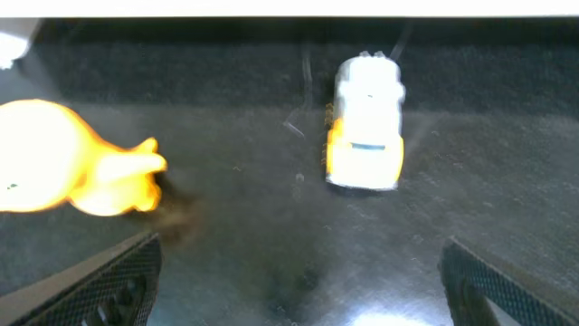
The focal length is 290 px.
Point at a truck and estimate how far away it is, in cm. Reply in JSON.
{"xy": [365, 124], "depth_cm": 23.0}
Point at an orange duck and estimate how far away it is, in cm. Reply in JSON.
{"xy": [53, 172], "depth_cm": 17.2}
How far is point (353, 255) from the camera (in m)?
0.255
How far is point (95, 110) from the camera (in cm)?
34.1
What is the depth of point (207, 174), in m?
0.297
